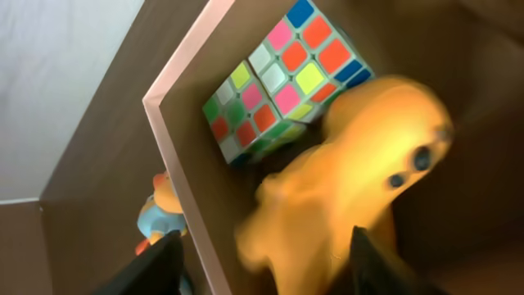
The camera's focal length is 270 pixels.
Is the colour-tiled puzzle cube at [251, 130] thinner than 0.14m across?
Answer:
Yes.
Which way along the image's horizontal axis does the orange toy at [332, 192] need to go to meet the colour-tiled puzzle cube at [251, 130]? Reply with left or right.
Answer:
left
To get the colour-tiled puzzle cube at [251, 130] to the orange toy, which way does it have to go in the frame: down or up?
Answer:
down
